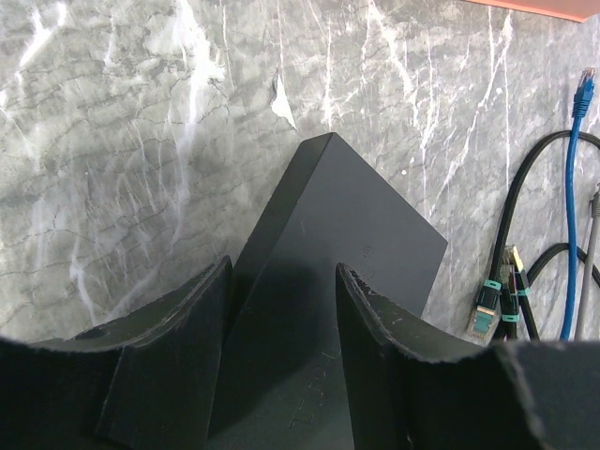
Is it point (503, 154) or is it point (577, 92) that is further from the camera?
point (577, 92)

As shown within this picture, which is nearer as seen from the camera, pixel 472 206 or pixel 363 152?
pixel 363 152

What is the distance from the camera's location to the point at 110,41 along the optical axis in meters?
0.13

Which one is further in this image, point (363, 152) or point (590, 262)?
point (590, 262)

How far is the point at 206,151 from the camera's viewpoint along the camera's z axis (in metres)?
0.15

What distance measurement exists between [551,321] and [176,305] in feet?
1.22

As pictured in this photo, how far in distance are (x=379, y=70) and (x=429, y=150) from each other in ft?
0.20

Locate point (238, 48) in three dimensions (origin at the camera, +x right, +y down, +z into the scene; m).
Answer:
(-0.027, -0.079, 0.161)

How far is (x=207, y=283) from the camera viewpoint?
0.12 metres

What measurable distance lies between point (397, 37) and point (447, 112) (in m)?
0.06

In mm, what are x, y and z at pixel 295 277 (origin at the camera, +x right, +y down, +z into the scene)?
(-1, 20, 152)

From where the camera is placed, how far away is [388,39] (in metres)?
0.21

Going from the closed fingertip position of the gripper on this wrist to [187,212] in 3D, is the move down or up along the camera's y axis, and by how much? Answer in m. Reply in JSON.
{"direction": "up", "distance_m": 0.024}

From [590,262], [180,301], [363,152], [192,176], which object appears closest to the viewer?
[180,301]

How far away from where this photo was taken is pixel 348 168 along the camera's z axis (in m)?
0.17

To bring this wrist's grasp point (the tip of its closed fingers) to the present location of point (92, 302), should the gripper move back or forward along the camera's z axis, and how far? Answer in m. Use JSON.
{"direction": "back", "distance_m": 0.018}

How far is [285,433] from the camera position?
152mm

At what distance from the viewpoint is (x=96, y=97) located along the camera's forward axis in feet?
0.43

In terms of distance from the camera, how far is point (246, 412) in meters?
0.14

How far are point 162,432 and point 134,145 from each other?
102mm

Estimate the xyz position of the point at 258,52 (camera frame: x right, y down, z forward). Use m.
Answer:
(-0.018, -0.080, 0.166)

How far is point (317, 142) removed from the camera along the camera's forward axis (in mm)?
166

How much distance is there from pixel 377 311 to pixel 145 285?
0.303 ft

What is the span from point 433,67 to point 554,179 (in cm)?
19.4

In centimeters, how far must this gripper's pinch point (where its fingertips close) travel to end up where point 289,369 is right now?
4.1

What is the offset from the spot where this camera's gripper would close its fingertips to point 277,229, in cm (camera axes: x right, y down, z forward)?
(-0.3, -1.7, 0.1)

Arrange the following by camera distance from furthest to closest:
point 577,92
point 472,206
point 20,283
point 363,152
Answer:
point 577,92 → point 472,206 → point 363,152 → point 20,283
